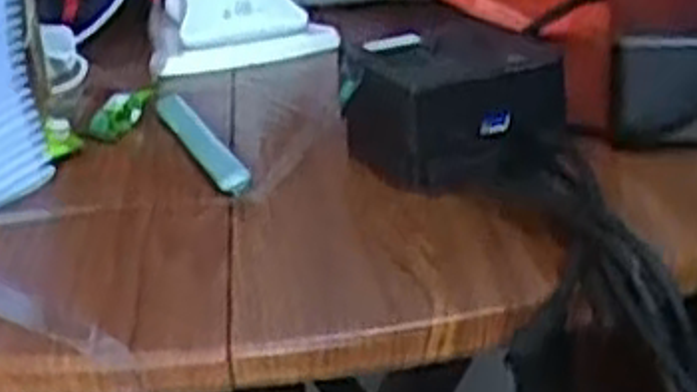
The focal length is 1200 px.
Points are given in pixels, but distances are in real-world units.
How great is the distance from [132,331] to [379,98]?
5.75 inches

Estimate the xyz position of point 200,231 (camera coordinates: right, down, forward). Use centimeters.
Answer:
(-5.9, 1.4, 47.6)

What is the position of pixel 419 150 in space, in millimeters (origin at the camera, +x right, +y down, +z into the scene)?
(28, -19, 491)

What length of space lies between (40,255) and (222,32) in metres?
0.250

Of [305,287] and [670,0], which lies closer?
[305,287]

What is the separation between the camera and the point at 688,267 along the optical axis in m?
0.453

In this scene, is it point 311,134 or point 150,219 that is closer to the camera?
point 150,219

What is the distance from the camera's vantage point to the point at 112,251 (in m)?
0.476

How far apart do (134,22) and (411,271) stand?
0.410 meters

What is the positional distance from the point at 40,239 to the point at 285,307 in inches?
4.76

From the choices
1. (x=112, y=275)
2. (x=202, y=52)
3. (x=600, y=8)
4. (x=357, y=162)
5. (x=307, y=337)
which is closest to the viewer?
(x=307, y=337)

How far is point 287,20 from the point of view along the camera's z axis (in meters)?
0.696

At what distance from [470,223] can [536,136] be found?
0.057 m

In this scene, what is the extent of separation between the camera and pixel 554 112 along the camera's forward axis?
20.29 inches

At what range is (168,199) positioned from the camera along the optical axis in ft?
1.706

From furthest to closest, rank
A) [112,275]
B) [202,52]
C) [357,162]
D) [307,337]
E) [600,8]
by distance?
[202,52] → [600,8] → [357,162] → [112,275] → [307,337]

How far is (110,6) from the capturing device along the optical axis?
76.1 centimetres

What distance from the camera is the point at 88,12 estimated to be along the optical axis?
0.799 m

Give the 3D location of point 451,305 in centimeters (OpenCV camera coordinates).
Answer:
(3.5, 3.8, 42.5)

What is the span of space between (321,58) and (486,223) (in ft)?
0.811

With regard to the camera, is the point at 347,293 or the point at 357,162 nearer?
the point at 347,293

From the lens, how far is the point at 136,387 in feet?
1.328

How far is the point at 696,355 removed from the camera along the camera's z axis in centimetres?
42.4
